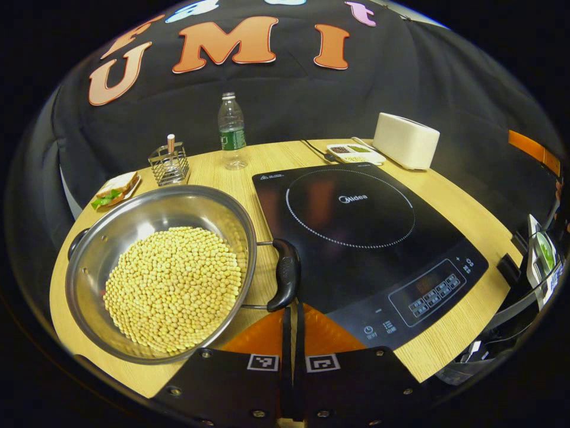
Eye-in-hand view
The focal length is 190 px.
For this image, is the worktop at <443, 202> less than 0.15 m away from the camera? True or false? False
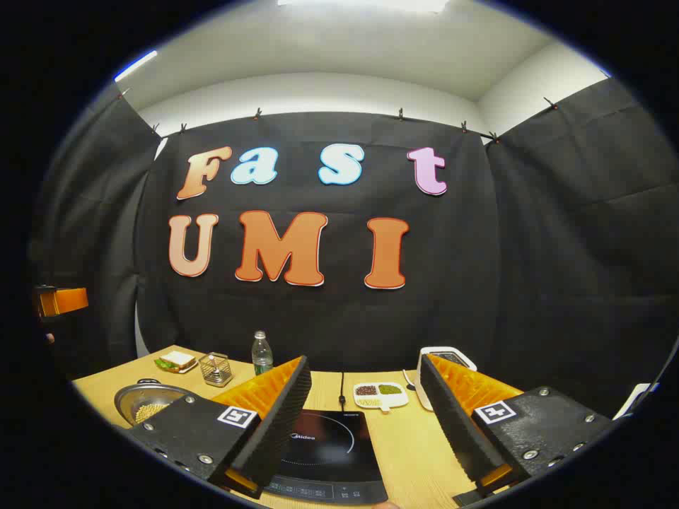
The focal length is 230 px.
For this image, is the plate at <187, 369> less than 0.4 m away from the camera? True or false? False
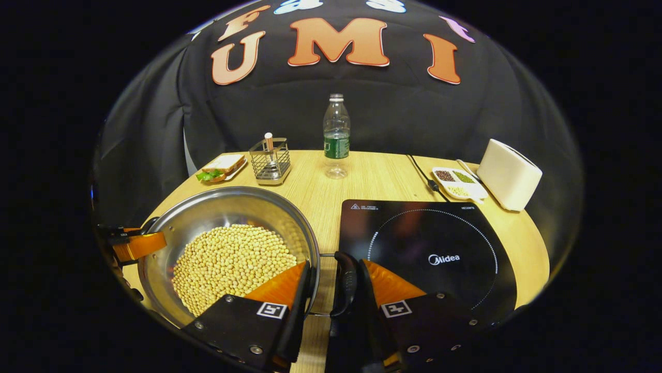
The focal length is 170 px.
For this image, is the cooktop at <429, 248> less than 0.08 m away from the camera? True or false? False
